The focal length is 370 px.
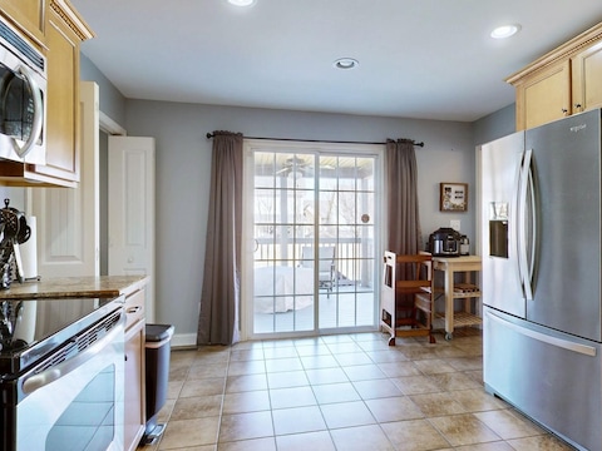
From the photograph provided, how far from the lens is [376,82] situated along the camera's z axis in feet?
10.7

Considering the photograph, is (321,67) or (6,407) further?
(321,67)

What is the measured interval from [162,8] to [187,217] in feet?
7.01

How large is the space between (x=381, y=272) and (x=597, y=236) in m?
2.62

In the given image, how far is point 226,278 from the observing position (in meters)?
3.88

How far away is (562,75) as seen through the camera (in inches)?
92.2

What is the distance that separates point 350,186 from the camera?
430 cm

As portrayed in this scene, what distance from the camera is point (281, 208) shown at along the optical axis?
4160 mm

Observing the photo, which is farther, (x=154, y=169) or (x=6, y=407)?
(x=154, y=169)

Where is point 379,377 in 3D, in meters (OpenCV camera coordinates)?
(0.65, 1.25, 3.03)

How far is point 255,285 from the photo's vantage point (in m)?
4.14

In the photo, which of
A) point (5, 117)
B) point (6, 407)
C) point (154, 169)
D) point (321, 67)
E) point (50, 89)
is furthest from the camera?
point (154, 169)

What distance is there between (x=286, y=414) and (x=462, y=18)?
9.00 ft

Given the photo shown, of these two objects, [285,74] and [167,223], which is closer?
[285,74]

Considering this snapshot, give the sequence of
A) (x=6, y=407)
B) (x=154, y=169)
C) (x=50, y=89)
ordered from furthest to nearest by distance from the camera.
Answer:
(x=154, y=169) > (x=50, y=89) > (x=6, y=407)

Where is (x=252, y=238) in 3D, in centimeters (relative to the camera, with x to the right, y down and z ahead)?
(-51, 14, 410)

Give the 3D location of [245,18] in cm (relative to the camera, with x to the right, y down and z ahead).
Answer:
(-33, -126, 230)

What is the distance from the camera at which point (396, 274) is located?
394 centimetres

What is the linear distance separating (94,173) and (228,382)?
5.98 feet

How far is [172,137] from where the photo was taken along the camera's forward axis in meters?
3.97

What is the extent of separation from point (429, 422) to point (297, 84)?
2.85 meters

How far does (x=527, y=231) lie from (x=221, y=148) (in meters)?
2.93

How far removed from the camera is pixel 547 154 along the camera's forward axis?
206cm
